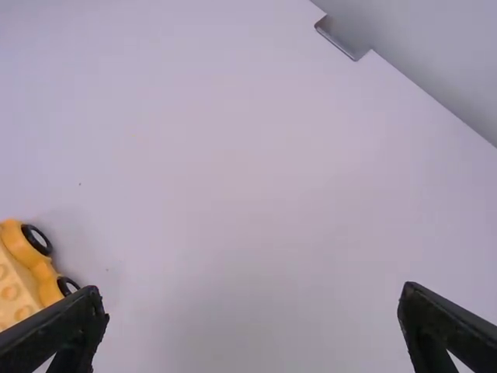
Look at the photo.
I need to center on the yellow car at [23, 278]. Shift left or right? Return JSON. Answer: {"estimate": "left"}
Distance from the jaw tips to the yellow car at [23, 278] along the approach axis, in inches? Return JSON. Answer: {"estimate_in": 3.0}
